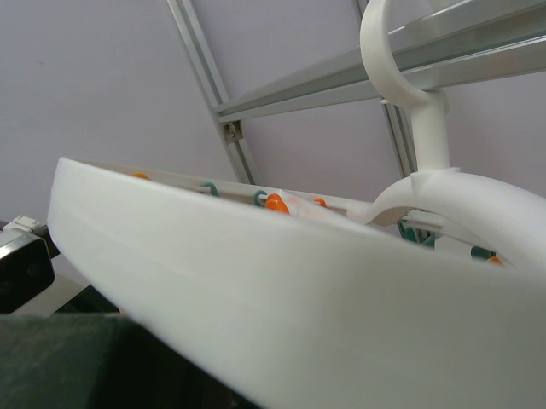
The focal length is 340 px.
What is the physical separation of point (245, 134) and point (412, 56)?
0.505m

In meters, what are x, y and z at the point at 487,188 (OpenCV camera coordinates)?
(0.087, -0.008, 0.134)

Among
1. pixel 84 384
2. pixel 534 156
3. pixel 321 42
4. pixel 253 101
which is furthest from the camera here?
pixel 321 42

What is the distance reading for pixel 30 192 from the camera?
55.5 centimetres

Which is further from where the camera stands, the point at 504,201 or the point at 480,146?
the point at 480,146

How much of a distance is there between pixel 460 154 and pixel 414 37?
0.538m

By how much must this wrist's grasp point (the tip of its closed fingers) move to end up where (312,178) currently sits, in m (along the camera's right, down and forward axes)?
(0.086, -0.080, 0.548)

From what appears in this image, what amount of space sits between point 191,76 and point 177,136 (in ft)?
0.358

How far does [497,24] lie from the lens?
0.112 meters

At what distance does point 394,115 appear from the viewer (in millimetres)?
689

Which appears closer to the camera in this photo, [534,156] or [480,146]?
[534,156]

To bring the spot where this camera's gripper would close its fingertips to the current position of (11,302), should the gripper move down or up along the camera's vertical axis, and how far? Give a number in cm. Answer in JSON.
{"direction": "down", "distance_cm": 3.6}

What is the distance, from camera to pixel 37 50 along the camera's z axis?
0.508 m

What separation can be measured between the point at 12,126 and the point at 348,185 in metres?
0.616

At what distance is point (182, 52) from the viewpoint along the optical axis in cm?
57.4

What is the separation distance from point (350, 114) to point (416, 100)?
1.824 feet

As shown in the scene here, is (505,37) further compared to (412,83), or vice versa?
(412,83)

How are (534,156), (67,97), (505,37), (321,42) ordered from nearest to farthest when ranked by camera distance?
(505,37) < (534,156) < (67,97) < (321,42)

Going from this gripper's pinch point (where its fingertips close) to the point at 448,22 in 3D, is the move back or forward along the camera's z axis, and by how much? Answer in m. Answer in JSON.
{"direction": "back", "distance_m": 0.025}

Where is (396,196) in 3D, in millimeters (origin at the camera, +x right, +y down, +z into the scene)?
(71, -6, 191)

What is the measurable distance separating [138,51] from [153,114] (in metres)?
0.103

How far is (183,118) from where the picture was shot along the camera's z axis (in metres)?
0.601

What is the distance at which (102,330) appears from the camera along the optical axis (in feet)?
0.111

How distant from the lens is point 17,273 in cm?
19.7

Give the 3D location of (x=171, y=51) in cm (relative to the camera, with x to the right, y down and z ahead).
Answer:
(-17.4, -26.6, 56.7)

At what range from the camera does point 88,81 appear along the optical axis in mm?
540

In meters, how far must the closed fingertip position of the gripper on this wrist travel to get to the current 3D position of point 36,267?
0.157
